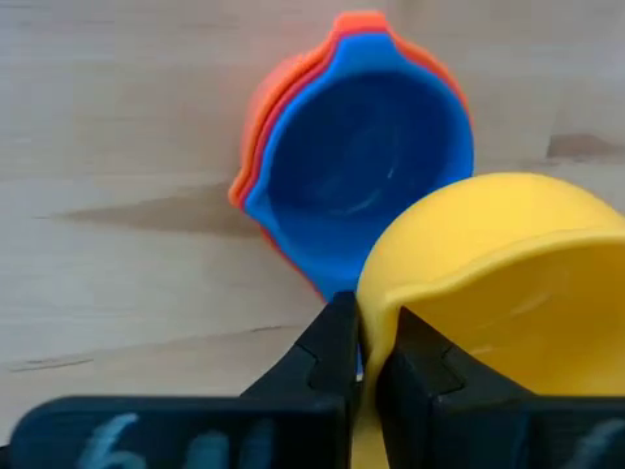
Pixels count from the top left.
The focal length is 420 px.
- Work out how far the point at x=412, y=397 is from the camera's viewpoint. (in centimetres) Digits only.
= 6.6
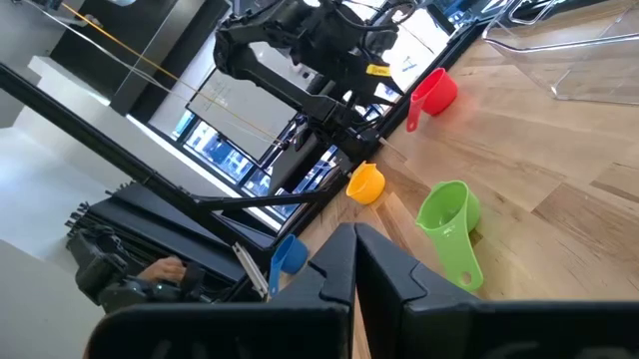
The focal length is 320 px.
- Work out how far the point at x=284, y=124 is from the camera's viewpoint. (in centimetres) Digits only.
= 300.1
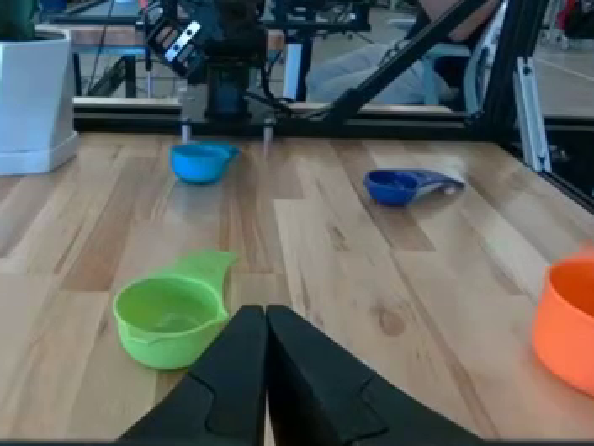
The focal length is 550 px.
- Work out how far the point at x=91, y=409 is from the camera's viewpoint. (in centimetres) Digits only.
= 28.5
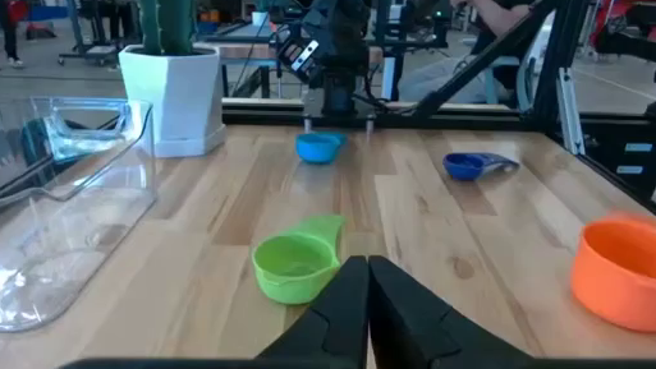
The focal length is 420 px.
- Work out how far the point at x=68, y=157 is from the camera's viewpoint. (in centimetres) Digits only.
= 53.1
